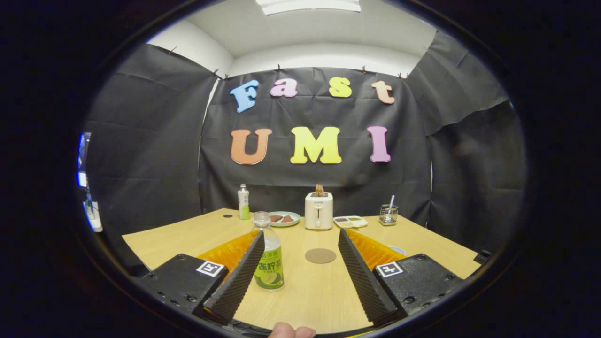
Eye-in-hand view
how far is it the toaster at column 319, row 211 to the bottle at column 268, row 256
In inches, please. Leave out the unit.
17.4
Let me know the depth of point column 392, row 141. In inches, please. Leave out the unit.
36.6
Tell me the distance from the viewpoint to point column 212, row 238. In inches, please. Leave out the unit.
16.4
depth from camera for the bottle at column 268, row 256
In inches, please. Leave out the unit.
7.7
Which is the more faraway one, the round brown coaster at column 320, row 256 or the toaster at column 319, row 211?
toaster
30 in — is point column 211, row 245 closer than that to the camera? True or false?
True.
